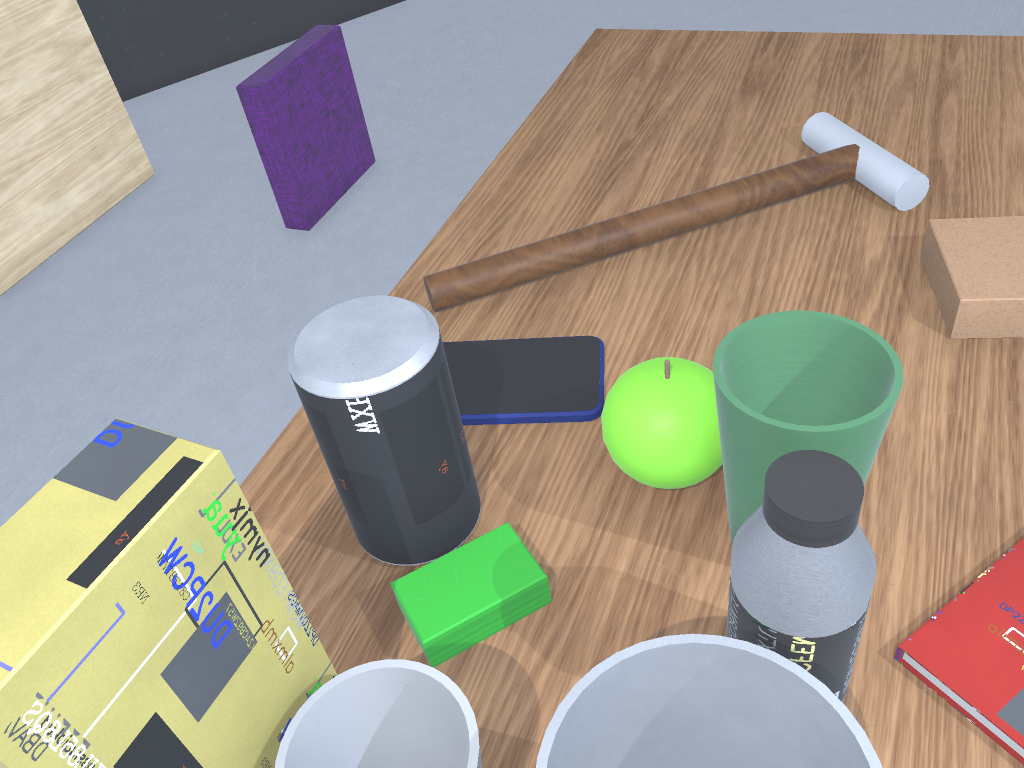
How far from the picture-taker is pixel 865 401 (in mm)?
362

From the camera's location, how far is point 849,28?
250.2 cm

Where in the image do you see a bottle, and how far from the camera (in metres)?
(804, 567), 0.280 metres

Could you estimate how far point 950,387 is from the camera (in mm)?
470

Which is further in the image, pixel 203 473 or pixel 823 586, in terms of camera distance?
pixel 823 586

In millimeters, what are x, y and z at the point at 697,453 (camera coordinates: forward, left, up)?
(407, -87, -32)

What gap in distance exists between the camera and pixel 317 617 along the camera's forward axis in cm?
41.5

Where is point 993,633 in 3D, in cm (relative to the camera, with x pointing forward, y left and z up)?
(35.4, -19.6, -10.1)

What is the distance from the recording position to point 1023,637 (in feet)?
1.152

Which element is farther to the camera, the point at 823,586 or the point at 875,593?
the point at 875,593

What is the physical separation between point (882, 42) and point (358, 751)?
2.500 ft

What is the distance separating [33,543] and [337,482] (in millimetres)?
186

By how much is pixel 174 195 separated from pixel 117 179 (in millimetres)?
151

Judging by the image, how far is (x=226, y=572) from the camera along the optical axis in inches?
9.86

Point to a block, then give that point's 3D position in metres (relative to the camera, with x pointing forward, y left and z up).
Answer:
[471, 593], at (0.387, 0.018, -0.093)

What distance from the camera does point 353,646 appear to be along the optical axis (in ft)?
1.315

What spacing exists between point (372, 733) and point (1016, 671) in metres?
0.250

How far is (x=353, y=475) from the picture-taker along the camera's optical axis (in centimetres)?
38.5
